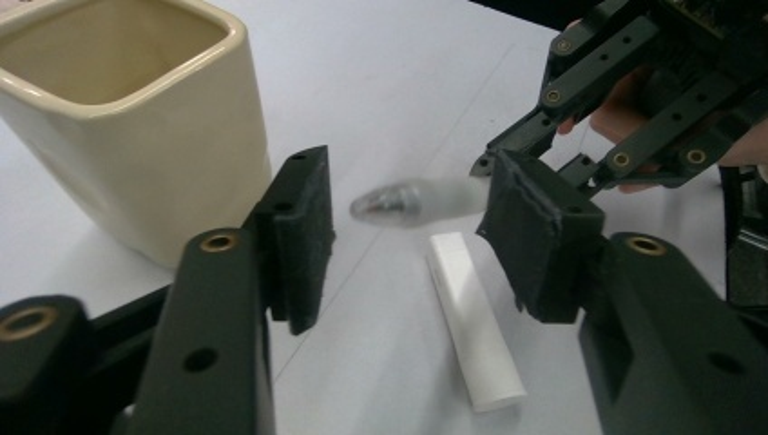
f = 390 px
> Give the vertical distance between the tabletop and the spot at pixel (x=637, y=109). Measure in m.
The spot at pixel (x=637, y=109) is 0.096 m above the tabletop.
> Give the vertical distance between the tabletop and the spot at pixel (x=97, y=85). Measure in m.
The spot at pixel (x=97, y=85) is 0.068 m above the tabletop.
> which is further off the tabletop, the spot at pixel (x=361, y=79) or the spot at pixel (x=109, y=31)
The one that's higher is the spot at pixel (x=109, y=31).
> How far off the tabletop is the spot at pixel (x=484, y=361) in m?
Relative to the tabletop, the height of the spot at pixel (x=484, y=361) is 0.023 m.
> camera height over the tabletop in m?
The lens's height over the tabletop is 0.196 m.
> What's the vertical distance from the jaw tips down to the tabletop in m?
The tool tip's height over the tabletop is 0.114 m.
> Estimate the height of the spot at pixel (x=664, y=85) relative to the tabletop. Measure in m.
The spot at pixel (x=664, y=85) is 0.111 m above the tabletop.
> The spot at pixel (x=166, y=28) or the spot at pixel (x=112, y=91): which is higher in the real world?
The one that's higher is the spot at pixel (x=166, y=28).
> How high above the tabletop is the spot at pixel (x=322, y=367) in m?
Relative to the tabletop, the height of the spot at pixel (x=322, y=367) is 0.000 m.
